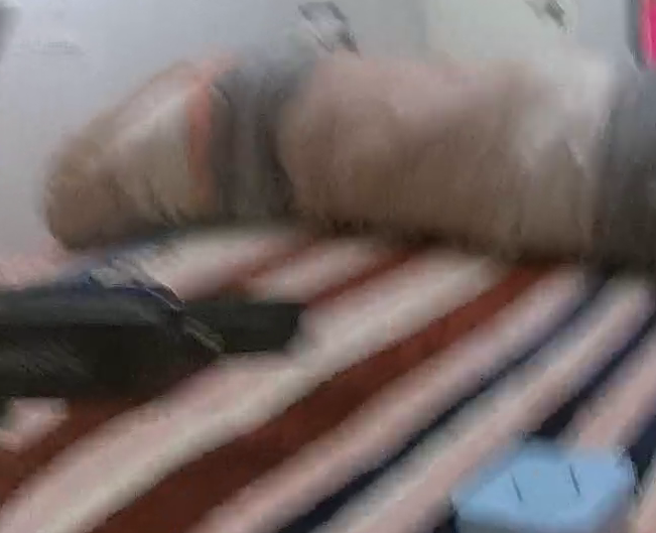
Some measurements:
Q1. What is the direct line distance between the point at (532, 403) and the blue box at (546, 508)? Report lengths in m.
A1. Somewhere around 0.168 m.

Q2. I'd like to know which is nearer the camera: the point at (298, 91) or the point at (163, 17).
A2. Closer: the point at (298, 91)

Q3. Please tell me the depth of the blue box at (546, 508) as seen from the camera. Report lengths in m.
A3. It's roughly 0.274 m from the lens.

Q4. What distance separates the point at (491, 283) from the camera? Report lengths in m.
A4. It's 0.659 m away.

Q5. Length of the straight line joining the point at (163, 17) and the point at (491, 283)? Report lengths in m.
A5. ~2.269 m

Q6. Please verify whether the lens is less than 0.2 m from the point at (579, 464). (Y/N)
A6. N

